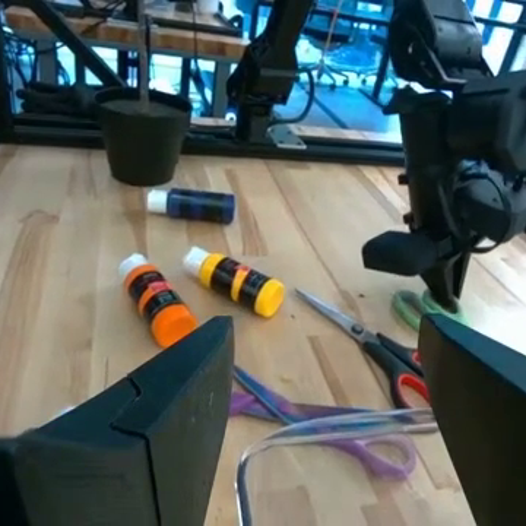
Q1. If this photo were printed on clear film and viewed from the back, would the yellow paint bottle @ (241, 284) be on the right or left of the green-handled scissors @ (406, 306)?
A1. Right

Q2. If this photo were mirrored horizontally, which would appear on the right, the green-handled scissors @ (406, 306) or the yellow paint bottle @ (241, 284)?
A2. The yellow paint bottle

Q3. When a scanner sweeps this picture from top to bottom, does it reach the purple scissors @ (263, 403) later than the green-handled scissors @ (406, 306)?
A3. Yes

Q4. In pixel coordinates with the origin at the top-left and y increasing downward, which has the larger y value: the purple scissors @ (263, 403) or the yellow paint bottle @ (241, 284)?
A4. The purple scissors

